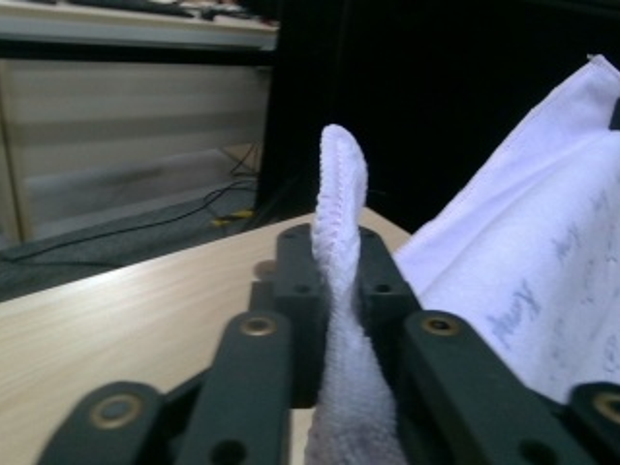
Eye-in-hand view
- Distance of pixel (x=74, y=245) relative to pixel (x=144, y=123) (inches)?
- 19.7 inches
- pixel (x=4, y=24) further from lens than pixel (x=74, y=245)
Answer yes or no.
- no
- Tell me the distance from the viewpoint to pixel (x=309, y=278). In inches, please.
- 3.3 inches
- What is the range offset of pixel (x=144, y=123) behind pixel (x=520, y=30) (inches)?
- 19.4 inches
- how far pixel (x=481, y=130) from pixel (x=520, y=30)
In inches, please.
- 9.5 inches
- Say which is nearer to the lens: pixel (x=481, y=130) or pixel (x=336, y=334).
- pixel (x=336, y=334)
